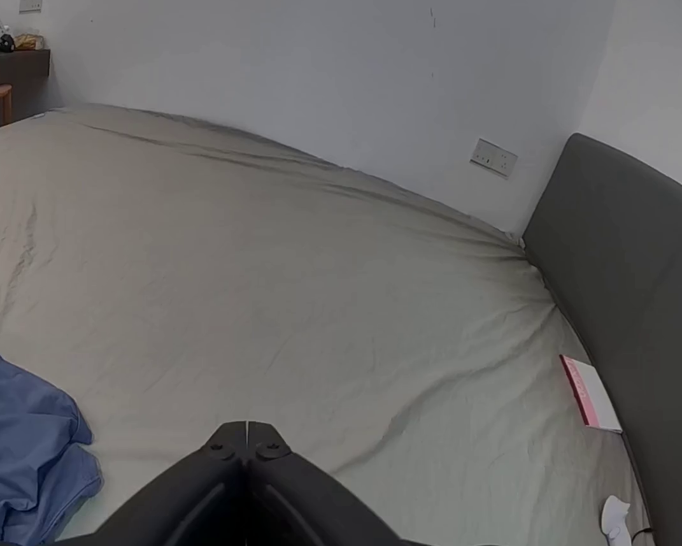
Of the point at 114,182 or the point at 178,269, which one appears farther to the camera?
the point at 114,182

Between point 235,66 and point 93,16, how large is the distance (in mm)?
726

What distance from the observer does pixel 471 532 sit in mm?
376

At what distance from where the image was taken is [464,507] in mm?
404

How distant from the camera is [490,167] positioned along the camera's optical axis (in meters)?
1.322

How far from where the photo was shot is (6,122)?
962mm

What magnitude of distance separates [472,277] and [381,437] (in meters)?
0.612

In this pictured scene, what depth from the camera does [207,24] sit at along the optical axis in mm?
1089

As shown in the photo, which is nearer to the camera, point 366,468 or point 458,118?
point 366,468

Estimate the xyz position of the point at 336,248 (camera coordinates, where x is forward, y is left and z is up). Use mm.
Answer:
(811, 9, 54)

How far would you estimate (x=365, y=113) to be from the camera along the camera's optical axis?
1.260 m

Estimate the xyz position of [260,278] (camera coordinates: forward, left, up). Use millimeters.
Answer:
(627, 142, -10)

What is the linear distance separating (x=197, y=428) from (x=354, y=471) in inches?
7.65

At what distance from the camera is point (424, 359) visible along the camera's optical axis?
0.611 metres

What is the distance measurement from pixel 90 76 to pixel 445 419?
1790mm

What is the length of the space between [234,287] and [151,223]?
24.1 cm

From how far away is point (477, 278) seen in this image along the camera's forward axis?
96.2cm

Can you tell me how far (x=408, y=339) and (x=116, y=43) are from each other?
61.52 inches

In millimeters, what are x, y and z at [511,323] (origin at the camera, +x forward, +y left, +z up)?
(829, -419, -119)

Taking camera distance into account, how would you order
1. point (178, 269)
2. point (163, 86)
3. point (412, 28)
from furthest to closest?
point (163, 86) > point (412, 28) > point (178, 269)

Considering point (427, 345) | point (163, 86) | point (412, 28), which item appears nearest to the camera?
point (427, 345)

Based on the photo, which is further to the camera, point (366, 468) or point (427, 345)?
point (427, 345)

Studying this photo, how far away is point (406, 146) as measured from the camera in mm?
1313
